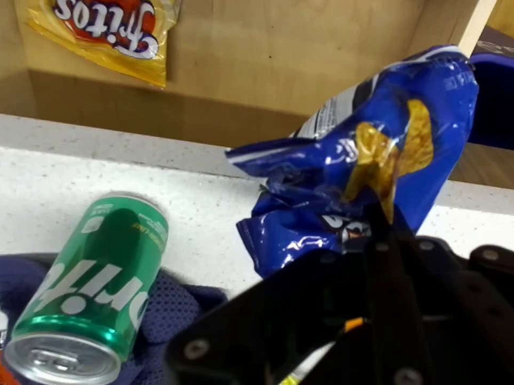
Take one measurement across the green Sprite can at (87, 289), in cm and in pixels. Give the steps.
Actual size ≈ 5.5 cm
Edges: (50, 269), (141, 318)
Size in pixels = √((141 − 50)² + (318 − 269)²) = 103 px
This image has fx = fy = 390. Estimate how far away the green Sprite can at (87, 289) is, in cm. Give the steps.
Depth = focal length × actual size ÷ size in pixels = 390 × 5.5 ÷ 103 = 20.8 cm
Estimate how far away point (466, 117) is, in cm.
13.9
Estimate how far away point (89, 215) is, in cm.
24.7
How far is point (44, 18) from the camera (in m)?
0.32
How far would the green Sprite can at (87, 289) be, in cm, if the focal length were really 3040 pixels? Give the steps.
Depth = focal length × actual size ÷ size in pixels = 3040 × 5.5 ÷ 103 = 162.3 cm
